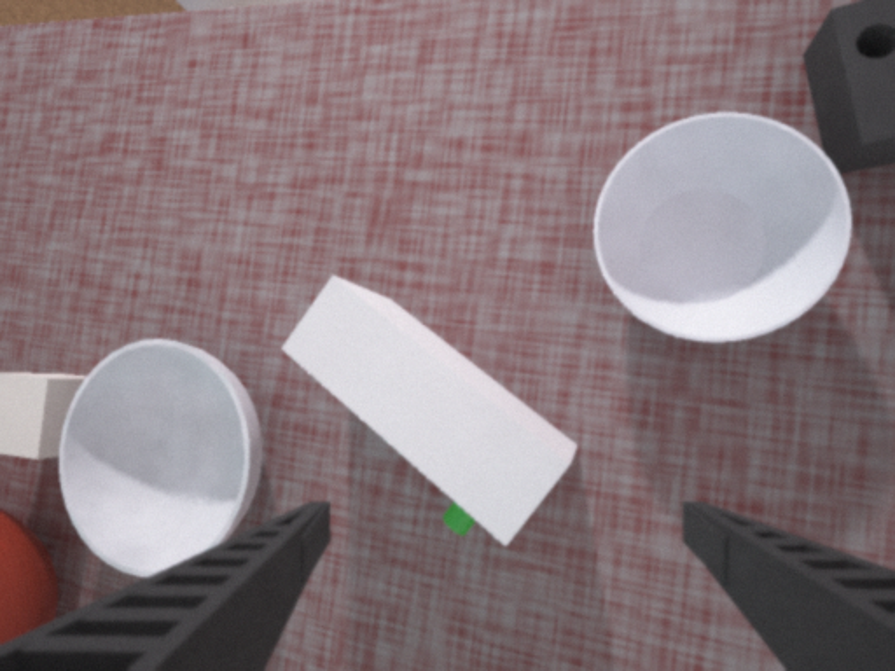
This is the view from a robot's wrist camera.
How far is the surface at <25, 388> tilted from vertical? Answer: 90 degrees
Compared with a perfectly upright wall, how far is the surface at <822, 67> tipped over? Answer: 0 degrees
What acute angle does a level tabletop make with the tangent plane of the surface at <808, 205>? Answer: 59 degrees
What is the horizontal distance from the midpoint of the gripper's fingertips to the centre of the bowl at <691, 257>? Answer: 12.8 cm
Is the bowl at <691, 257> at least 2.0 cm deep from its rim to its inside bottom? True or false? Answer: True
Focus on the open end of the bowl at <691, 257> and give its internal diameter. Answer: 9.5 cm
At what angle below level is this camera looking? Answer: 73 degrees
